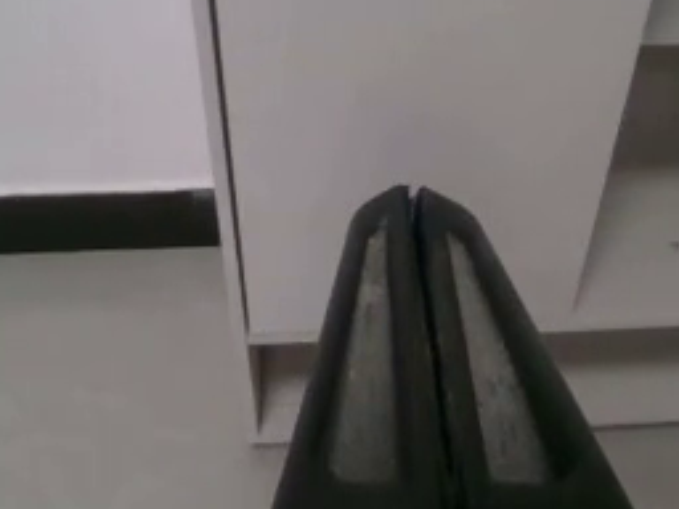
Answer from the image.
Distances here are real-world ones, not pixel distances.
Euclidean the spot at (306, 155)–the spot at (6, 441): 42 cm
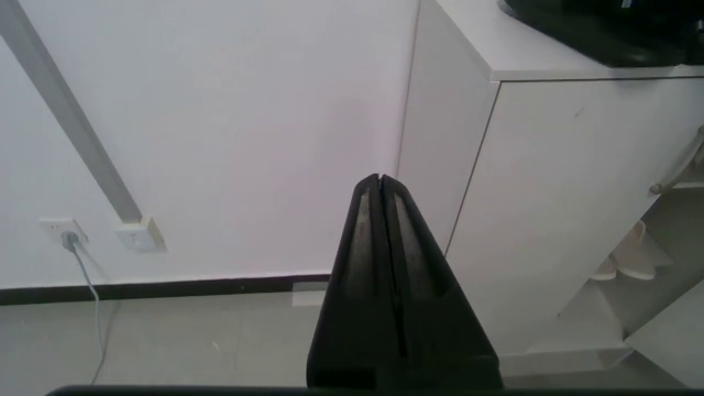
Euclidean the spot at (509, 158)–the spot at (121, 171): 71 cm
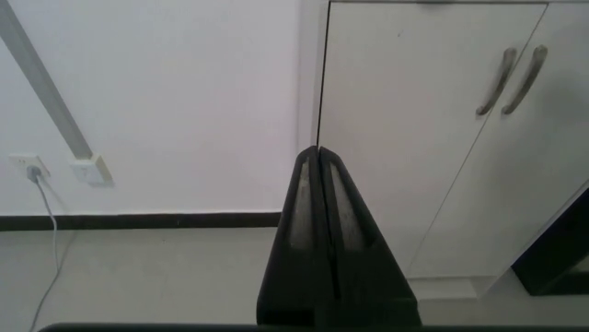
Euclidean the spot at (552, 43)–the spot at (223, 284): 92 cm
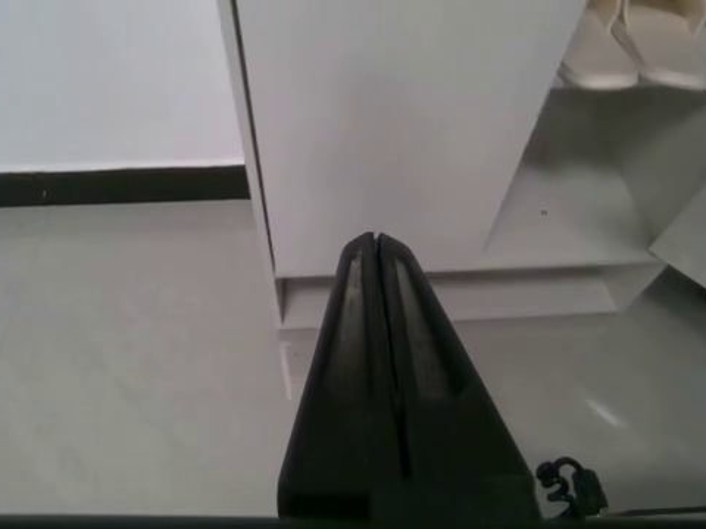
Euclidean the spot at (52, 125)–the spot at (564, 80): 70 cm
